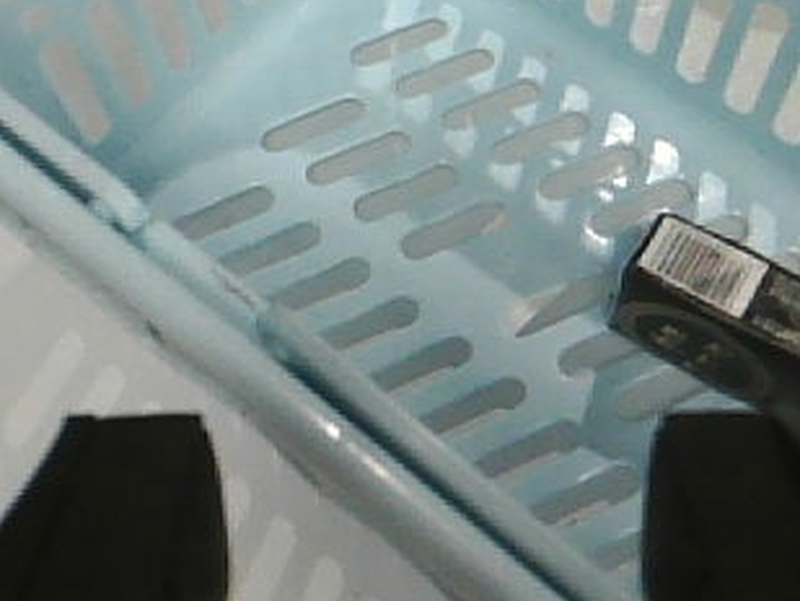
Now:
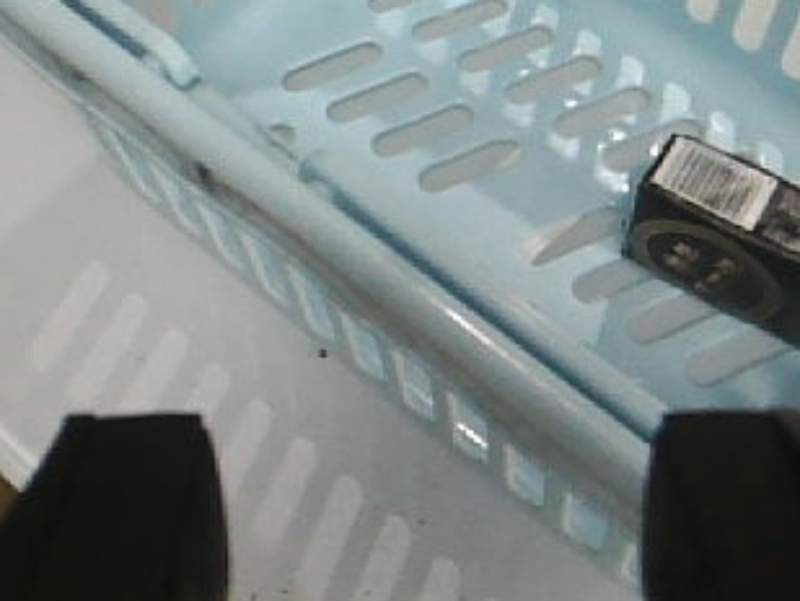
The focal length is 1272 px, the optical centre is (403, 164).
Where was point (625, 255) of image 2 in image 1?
[612, 328]
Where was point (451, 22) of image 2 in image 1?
[436, 76]
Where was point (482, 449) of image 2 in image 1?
hidden
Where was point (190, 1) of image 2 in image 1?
[165, 62]
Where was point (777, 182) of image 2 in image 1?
[768, 266]
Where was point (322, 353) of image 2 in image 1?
hidden
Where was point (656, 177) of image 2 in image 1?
[642, 260]
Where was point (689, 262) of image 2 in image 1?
[677, 343]
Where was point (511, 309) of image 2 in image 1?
[472, 493]
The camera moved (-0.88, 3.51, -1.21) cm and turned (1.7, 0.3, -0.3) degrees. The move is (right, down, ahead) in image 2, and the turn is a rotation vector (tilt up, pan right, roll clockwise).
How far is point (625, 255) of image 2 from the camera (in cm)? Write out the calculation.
Same point in image 1: (612, 328)
Lens distortion: small
Without the rotation = (612, 328) rotated by (-1.7, -0.3, 0.3) degrees = (605, 367)
Disparity in y = 367 − 255 = 112 px
Pixels from centre = 367 − 164 = 203 px
Depth = (focal length × move down − pixels from centre × move ahead) ÷ disparity = (1272 × 3.51 − 203 × (-1.21)) ÷ 112 = (4464.72 − (-245.63)) ÷ 112 = 4710.35 ÷ 112 = 42.1 cm
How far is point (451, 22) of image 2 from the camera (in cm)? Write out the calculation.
Same point in image 1: (436, 76)
Lens distortion: small
Without the rotation = (436, 76) rotated by (-1.7, -0.3, 0.3) degrees = (430, 114)
Disparity in y = 114 − 22 = 92 px
Pixels from centre = 114 − 164 = -50 px
Depth = (focal length × move down − pixels from centre × move ahead) ÷ disparity = (1272 × 3.51 − (-50) × (-1.21)) ÷ 92 = (4464.72 − 60.5) ÷ 92 = 4404.22 ÷ 92 = 47.9 cm
